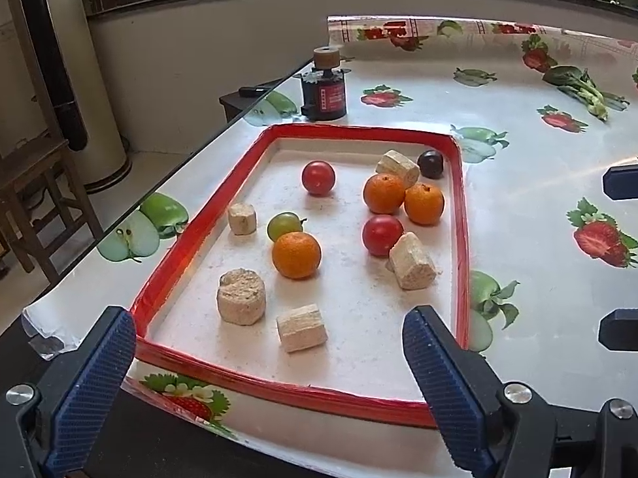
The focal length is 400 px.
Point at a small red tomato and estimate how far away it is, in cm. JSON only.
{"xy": [380, 232], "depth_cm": 28.7}
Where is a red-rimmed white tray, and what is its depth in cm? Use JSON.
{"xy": [359, 373], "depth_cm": 22.1}
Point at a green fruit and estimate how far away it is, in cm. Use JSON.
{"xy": [282, 223], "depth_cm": 31.6}
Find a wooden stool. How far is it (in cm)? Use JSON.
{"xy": [35, 159], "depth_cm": 135.7}
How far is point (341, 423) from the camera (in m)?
0.193
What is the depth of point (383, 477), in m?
0.163
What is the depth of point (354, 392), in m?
0.210
